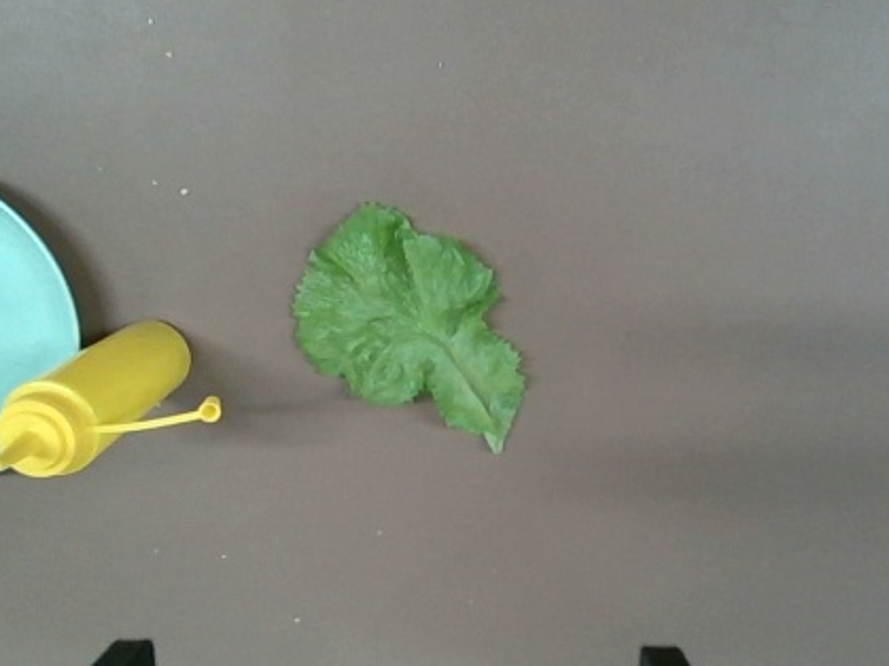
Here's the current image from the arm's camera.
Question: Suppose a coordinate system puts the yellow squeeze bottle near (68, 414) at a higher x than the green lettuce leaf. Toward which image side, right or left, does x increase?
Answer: left

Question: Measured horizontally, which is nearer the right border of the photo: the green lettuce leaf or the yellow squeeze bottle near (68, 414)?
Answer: the green lettuce leaf

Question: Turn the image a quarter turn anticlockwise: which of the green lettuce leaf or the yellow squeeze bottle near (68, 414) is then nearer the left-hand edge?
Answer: the green lettuce leaf

